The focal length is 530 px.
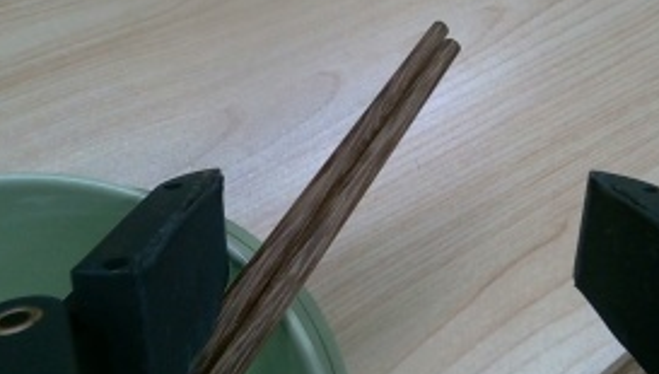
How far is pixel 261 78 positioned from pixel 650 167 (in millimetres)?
163

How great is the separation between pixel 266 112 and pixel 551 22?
0.450 feet

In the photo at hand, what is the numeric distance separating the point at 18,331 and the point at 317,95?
15.0 cm

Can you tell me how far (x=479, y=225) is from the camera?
191 millimetres

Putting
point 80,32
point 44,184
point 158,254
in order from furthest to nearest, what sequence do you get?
point 80,32
point 44,184
point 158,254

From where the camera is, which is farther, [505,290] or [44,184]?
[505,290]

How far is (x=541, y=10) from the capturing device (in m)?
0.233

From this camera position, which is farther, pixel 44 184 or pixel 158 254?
pixel 44 184

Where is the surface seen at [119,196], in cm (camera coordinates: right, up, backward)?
(-4.1, -0.2, -10.5)

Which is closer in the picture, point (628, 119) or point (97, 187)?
point (97, 187)

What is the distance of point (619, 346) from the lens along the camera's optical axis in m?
0.181

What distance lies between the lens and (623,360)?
17.8 centimetres

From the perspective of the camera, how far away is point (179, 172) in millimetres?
182

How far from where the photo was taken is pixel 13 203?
0.106 m

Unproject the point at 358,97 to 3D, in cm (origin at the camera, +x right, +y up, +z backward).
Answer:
(1.1, 3.5, -20.3)

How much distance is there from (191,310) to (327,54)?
147 mm

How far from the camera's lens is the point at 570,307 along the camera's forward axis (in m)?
0.184

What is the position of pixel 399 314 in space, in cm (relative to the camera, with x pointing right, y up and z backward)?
(2.4, -4.3, -17.5)

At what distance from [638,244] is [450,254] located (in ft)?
0.348

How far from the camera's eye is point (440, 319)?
0.176 metres

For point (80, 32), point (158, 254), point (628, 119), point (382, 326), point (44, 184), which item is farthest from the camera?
point (628, 119)

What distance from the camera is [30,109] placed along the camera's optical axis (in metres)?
0.182

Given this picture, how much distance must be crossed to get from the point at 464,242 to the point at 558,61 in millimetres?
98
